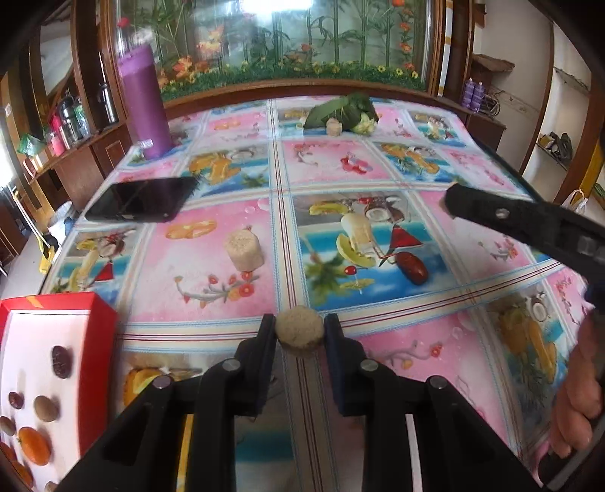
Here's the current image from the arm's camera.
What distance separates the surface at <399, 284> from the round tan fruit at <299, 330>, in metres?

Around 0.094 m.

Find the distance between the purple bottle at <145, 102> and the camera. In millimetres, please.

Around 254 mm.

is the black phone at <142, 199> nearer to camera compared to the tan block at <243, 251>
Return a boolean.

False

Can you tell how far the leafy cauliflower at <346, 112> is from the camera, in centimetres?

Around 33.0 cm.

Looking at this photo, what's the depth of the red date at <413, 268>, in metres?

Around 0.159 m.

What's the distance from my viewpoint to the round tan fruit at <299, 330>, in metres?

Around 0.112 m.

